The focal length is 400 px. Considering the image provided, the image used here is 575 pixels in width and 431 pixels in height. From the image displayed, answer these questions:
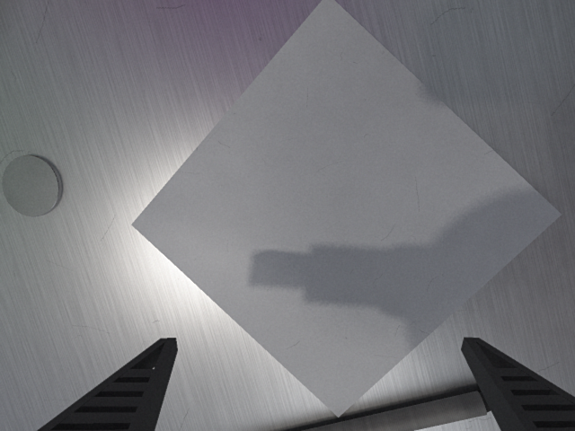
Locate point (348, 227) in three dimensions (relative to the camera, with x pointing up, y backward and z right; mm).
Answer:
(-4, -145, 22)

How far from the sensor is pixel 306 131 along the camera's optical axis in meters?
0.142

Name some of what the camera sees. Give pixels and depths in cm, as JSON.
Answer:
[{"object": "tile", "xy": [341, 210], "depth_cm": 14.4}, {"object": "coin", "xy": [31, 185], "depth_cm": 15.6}]

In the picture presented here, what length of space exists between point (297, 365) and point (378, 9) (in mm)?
132

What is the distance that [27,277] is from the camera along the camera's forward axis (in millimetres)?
164

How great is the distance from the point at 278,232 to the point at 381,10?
85 millimetres

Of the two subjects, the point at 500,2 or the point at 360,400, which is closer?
the point at 500,2

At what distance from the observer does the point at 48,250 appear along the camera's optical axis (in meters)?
0.161

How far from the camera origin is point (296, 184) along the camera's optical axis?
0.145 meters

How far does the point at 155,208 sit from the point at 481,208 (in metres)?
0.119

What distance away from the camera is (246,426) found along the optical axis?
0.531 ft

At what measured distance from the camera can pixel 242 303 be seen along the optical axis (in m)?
0.153

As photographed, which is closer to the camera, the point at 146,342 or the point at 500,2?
the point at 500,2

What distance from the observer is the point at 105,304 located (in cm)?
16.2

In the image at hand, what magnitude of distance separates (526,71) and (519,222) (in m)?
0.051

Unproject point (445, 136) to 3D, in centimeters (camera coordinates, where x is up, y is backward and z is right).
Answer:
(2.7, -13.7, 5.4)

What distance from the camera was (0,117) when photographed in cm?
15.6
